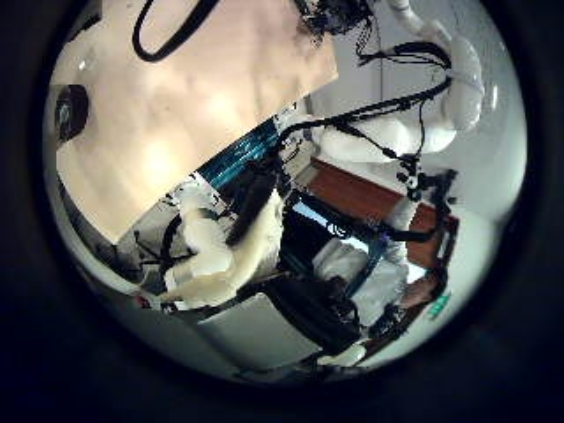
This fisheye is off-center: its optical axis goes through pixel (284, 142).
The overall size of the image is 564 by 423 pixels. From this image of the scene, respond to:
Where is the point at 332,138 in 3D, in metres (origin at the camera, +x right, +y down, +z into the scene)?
(0.124, -0.013, 0.331)

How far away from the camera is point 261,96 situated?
0.403 meters

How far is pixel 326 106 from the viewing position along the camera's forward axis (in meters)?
1.386

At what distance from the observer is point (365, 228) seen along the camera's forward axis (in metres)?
0.503

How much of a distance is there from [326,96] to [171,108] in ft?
4.376

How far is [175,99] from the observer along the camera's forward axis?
0.249m

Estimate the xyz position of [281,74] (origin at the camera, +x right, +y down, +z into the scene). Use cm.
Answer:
(-1.0, -23.4, 42.5)

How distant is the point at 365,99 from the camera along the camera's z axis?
3.327 ft

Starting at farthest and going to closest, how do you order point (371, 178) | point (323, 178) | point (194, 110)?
point (323, 178), point (371, 178), point (194, 110)

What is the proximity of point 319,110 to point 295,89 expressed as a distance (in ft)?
3.576

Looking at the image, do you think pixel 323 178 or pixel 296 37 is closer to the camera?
pixel 296 37

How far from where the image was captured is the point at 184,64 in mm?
236

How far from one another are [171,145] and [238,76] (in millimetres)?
254

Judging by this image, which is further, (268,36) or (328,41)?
(328,41)

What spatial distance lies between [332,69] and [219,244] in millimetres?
794

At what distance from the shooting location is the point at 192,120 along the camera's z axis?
29.2 cm

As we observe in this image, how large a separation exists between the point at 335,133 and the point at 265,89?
252mm

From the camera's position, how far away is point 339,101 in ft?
4.045

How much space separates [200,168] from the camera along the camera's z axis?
1.248ft

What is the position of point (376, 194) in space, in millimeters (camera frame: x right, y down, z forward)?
(1029, 572, 1243)

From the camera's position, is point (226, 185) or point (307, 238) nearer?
point (226, 185)

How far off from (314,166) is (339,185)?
0.506 meters

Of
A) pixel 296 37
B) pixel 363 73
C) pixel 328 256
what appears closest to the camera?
pixel 296 37
